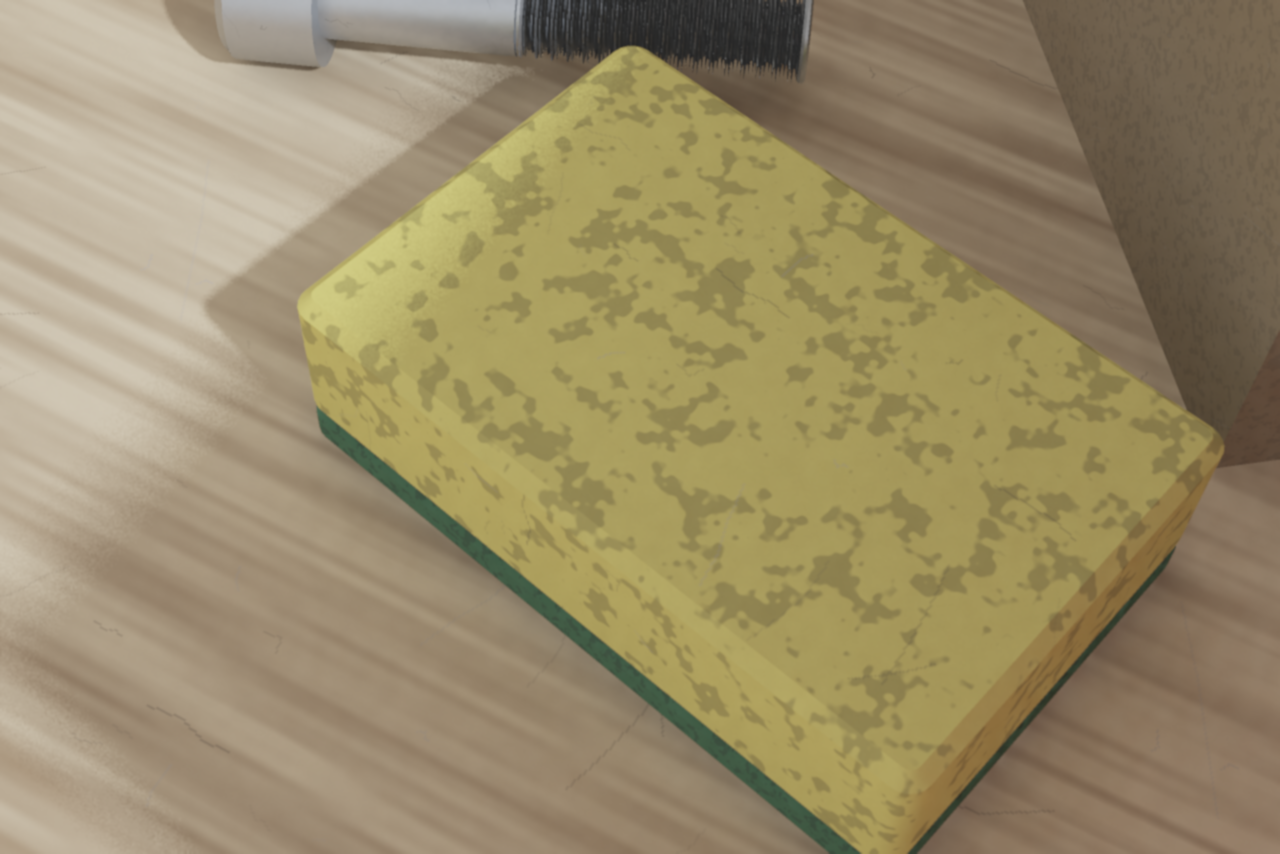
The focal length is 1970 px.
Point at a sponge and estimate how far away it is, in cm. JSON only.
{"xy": [755, 446], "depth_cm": 24.8}
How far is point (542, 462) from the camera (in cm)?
24.6
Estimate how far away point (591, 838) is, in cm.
25.1
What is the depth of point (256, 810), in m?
0.251
